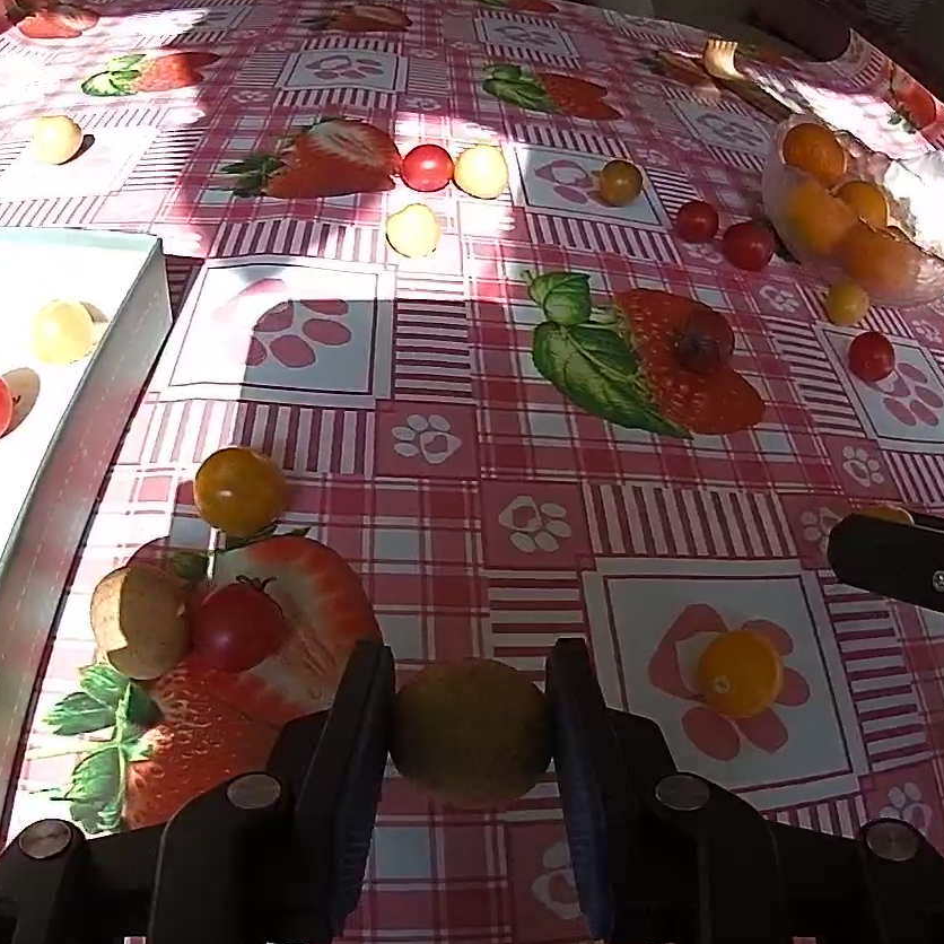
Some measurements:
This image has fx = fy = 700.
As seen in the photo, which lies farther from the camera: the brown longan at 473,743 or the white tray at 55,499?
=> the white tray
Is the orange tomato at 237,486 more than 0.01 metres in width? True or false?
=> true
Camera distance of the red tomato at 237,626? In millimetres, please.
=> 142 millimetres
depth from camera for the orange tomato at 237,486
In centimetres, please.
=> 16.2 centimetres
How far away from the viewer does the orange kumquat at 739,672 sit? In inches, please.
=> 6.2 inches
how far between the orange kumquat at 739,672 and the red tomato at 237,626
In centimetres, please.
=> 11.8 centimetres
